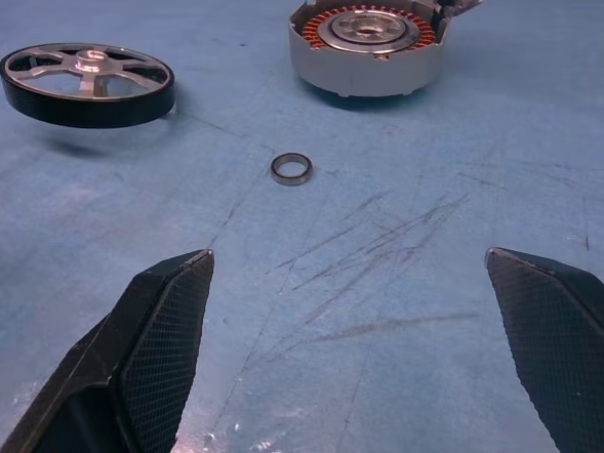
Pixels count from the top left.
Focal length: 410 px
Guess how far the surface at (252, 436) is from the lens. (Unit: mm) 128 millimeters
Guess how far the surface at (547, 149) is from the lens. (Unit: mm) 210 millimeters
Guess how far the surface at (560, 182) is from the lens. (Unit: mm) 194 millimeters
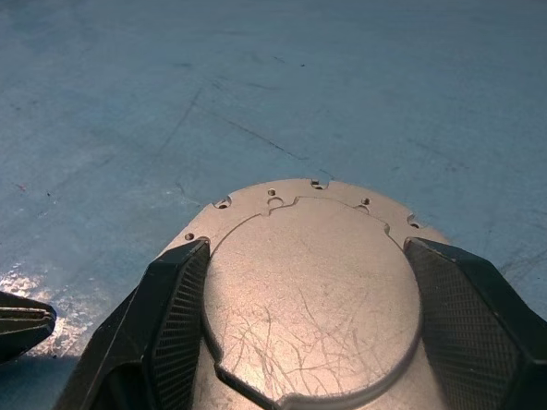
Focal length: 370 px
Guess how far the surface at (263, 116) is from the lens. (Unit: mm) 229 millimeters
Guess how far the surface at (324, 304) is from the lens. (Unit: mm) 93 millimeters
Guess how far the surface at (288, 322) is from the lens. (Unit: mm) 90 millimeters
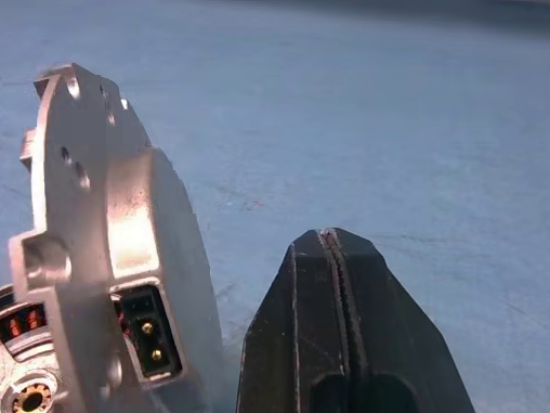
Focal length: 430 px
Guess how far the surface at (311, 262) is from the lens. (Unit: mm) 79 millimeters
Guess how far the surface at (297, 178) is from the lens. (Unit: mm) 251 millimeters
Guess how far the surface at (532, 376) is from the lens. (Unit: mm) 173 millimeters
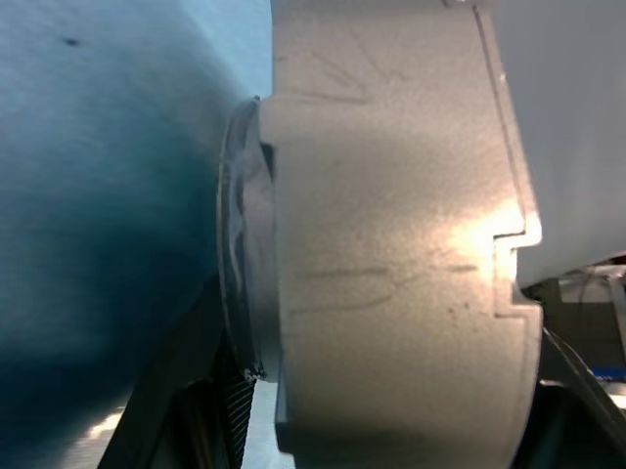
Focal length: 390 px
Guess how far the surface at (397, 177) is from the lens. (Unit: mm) 54 millimeters
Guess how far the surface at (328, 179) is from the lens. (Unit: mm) 54 millimeters
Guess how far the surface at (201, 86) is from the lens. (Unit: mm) 119 millimeters
